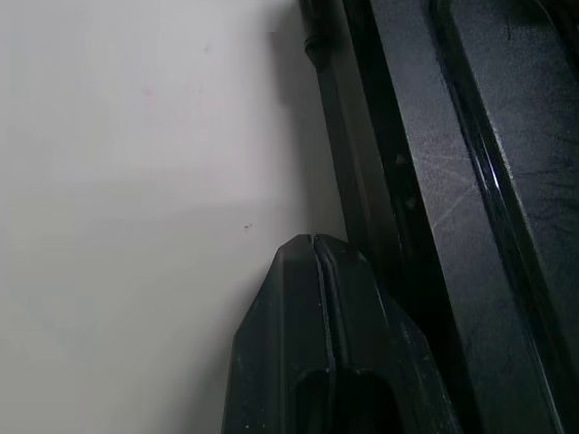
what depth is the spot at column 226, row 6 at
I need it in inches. Depth: 4.9 inches.
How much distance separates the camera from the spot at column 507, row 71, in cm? Roughly 8.9 centimetres.
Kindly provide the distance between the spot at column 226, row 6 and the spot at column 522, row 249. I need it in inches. About 4.2 inches, straight-line.
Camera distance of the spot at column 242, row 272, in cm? 9.5 centimetres, roughly.
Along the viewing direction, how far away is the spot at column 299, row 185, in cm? That's 10.7 centimetres.
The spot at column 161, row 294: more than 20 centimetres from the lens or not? No.
